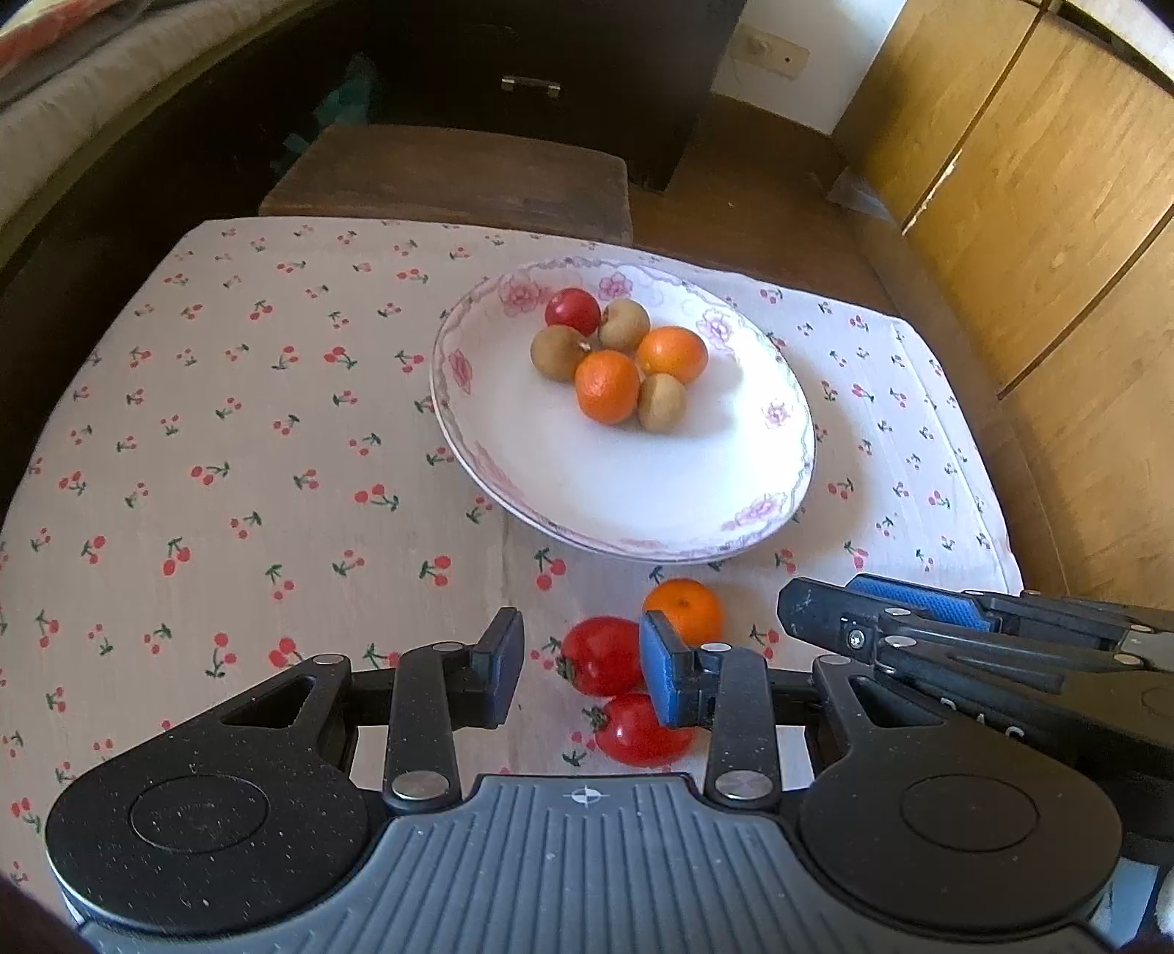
What does the tangerine at (x=670, y=349) measure across?
[A] 62 mm
[B] 36 mm
Answer: B
Which is the closer of the two, the white flowered plate at (x=711, y=488) or the red fruit at (x=601, y=650)?
[A] the white flowered plate
[B] the red fruit
Answer: B
How far does the tangerine at (x=670, y=349) lie from the point of view of this shot?
[A] 267 mm
[B] 426 mm
Answer: A
Who's closer to the camera, the low wooden stool at (x=422, y=173) or the cherry-print cloth at (x=242, y=494)?
[A] the cherry-print cloth
[B] the low wooden stool
Answer: A
Compute the norm of the vector from the red fruit at (x=601, y=650) to the low wooden stool at (x=422, y=173).
[A] 187 mm
[B] 371 mm
[C] 263 mm
Answer: B
